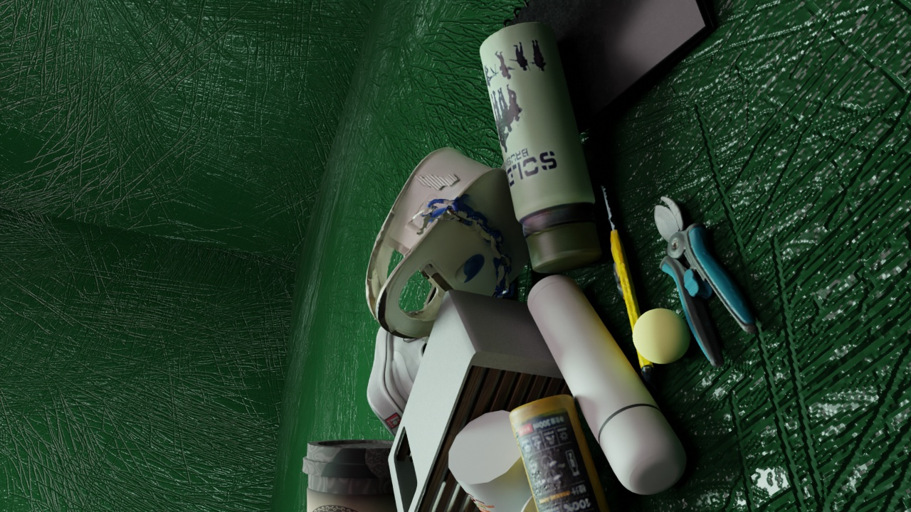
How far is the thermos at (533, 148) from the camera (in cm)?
62.6
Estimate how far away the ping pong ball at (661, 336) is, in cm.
47.4
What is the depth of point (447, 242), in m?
0.639
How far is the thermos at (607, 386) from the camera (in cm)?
53.3
